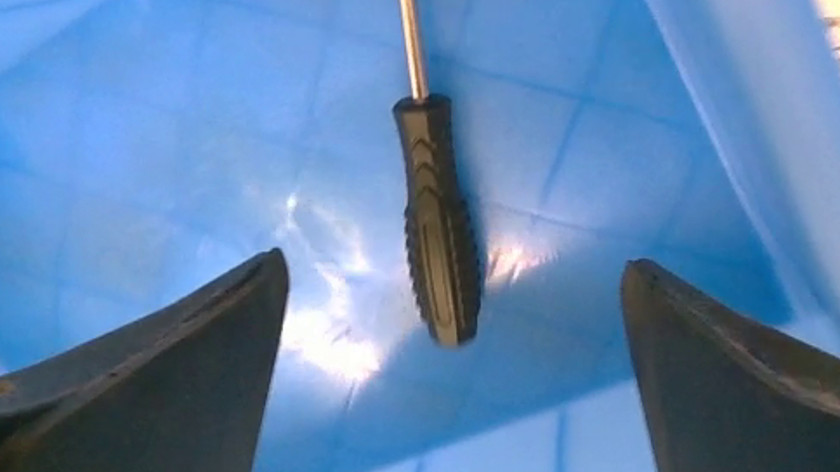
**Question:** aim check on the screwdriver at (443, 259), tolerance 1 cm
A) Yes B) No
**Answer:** B

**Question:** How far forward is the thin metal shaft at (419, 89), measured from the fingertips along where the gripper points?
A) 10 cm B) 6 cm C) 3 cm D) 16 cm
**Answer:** B

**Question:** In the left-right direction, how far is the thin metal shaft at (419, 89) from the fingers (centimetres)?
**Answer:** 1 cm to the left.

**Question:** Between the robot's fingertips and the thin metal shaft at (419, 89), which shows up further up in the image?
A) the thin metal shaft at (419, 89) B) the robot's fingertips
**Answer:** A

